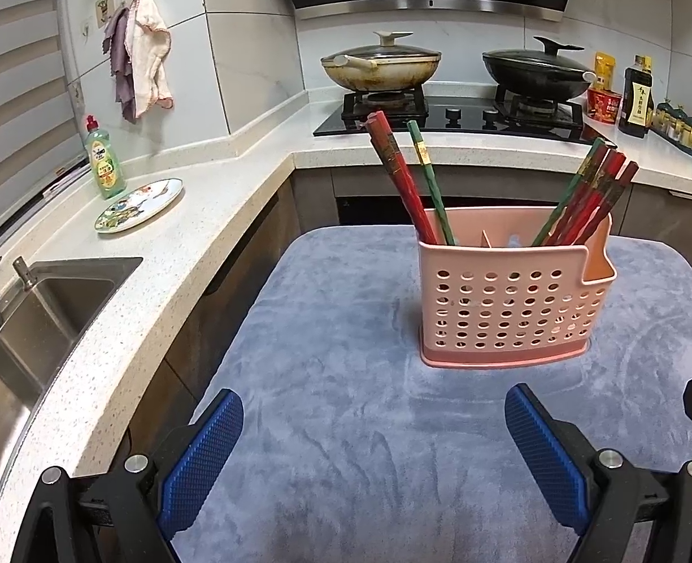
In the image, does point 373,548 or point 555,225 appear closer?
point 373,548

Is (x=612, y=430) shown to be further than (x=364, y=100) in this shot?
No

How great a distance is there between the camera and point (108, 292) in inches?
15.87

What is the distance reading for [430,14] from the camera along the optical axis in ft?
2.908

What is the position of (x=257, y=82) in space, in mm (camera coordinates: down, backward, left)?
(-531, -804, 244)

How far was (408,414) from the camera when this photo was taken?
0.298 meters

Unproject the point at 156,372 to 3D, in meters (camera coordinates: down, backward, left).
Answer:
(0.105, -0.357, 0.226)

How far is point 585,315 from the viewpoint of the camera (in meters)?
0.271

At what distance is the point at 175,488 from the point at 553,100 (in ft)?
3.350

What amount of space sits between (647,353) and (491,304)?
22.9 cm

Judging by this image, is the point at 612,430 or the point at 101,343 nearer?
the point at 612,430

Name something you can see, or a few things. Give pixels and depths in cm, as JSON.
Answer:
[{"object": "gas hob", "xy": [449, 111], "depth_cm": 72.3}, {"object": "white counter", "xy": [189, 217], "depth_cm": 53.1}, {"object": "chopsticks", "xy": [406, 180], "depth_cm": 22.4}]

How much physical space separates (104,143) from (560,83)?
112.8cm

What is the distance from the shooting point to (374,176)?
0.724 meters

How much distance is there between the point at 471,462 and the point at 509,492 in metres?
0.044

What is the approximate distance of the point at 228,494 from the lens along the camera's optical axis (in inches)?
10.05

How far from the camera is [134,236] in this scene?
1.699 feet

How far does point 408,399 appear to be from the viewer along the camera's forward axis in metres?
0.311
